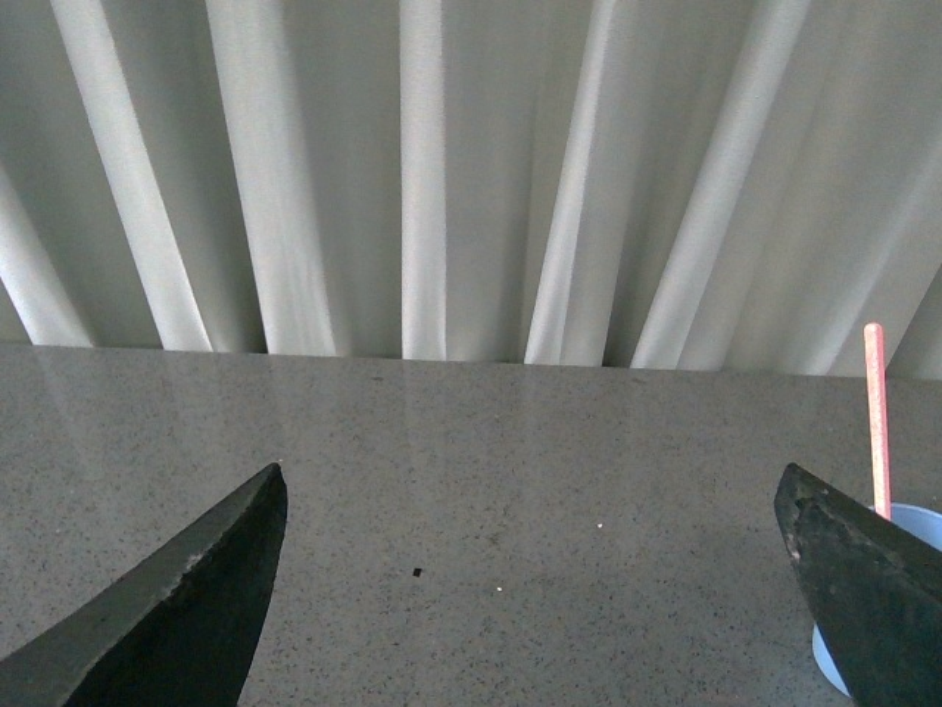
[request] In 3D, how far are the fingertips from the blue cup near (914, 519), in inches? Number only.
[reply] 13.5
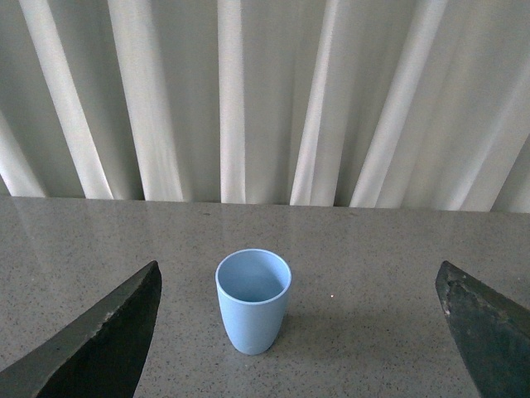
[request] In 3D, how far are the fingertips from the blue cup near (252, 277), in inches? Number only.
[reply] 11.7
